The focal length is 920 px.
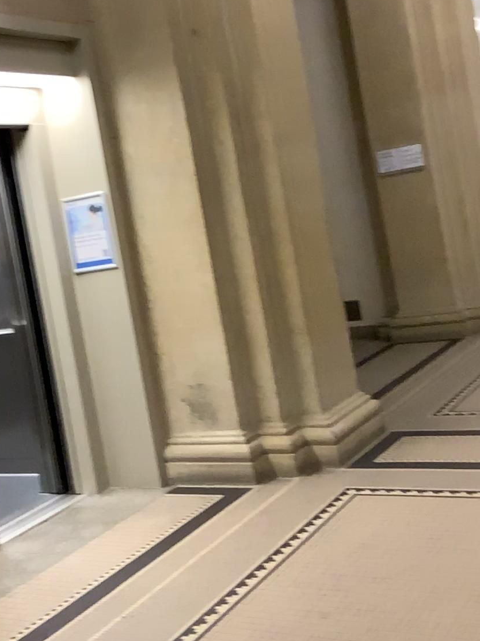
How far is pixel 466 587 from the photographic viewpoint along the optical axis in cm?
342

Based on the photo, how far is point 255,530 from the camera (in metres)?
4.34

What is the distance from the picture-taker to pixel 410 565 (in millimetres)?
3685

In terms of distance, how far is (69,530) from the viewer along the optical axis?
4.75m

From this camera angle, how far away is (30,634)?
11.8ft
